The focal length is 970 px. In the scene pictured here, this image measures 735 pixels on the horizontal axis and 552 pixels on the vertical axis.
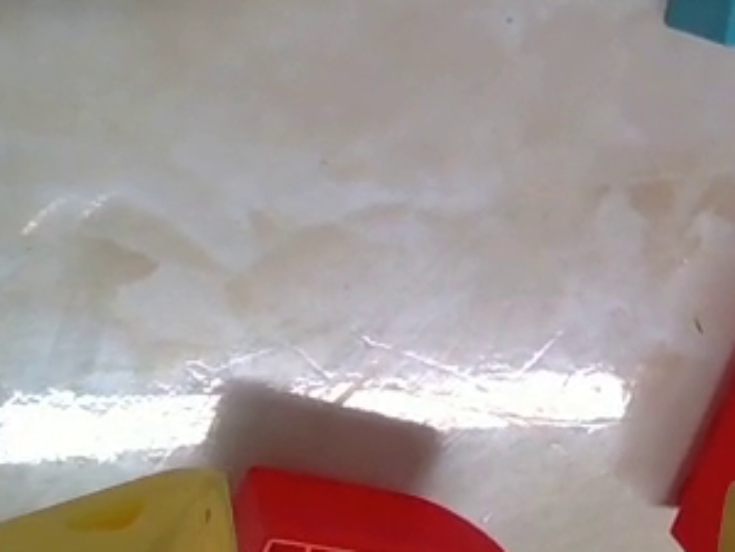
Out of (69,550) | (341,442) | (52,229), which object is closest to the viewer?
(69,550)

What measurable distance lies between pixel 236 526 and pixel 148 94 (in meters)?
0.07

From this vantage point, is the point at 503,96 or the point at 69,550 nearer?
the point at 69,550

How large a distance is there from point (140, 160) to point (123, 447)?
5.1 centimetres

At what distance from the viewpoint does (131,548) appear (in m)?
0.08

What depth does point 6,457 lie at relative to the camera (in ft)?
0.55

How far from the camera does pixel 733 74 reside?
0.565 feet

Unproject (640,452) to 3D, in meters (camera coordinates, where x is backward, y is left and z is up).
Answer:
(-0.203, -0.058, -0.037)

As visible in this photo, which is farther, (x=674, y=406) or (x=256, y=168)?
(x=674, y=406)

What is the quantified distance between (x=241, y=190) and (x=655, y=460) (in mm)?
108

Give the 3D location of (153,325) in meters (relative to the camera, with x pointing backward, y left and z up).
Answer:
(-0.164, 0.035, -0.008)

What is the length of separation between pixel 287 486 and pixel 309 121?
6.3 cm

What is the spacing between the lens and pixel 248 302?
16.6 centimetres

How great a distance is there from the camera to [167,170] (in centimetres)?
15.4

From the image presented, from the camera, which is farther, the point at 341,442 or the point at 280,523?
the point at 341,442

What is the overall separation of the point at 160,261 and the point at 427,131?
0.158ft

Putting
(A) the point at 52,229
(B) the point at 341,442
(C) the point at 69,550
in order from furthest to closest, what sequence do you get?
(B) the point at 341,442 → (A) the point at 52,229 → (C) the point at 69,550

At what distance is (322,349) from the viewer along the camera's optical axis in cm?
17.3

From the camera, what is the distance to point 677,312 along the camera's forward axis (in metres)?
0.19

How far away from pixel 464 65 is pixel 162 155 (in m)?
0.05

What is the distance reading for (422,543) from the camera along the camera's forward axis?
17.1cm

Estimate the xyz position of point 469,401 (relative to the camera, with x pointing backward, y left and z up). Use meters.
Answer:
(-0.186, -0.020, -0.023)

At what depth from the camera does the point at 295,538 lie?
15.9 cm
